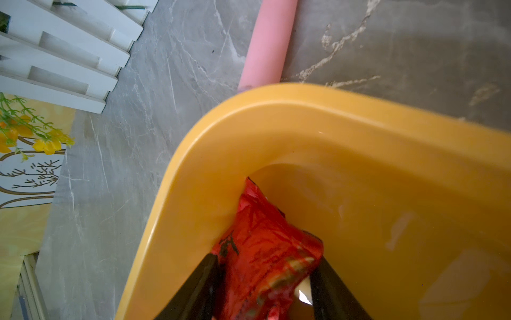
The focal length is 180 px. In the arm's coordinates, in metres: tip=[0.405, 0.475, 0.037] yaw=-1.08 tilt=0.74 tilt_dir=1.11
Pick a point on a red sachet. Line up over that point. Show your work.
Red sachet: at (268, 255)
Where the gripper would land: (261, 263)
Error right in the picture: about 0.010 m
Error up in the picture: about 0.010 m
Picture right, in the arm's axes = (cos(yaw), sin(yaw)) = (cos(-1.08), sin(-1.08)) = (0.471, -0.882)
Picture up, in the arm's axes = (-sin(yaw), cos(yaw)) = (0.882, 0.471)
Move = error right * picture right + error up * picture up = 0.010 * (0.471, -0.882) + 0.010 * (0.882, 0.471) = (0.014, -0.004) m
Goal = tip + move = (0.405, 0.475) + (0.014, -0.004) = (0.419, 0.471) m
Length of the move = sqrt(0.014^2 + (-0.004)^2) = 0.015 m
Lined up already (within 0.02 m)? 0.015 < 0.02, so yes
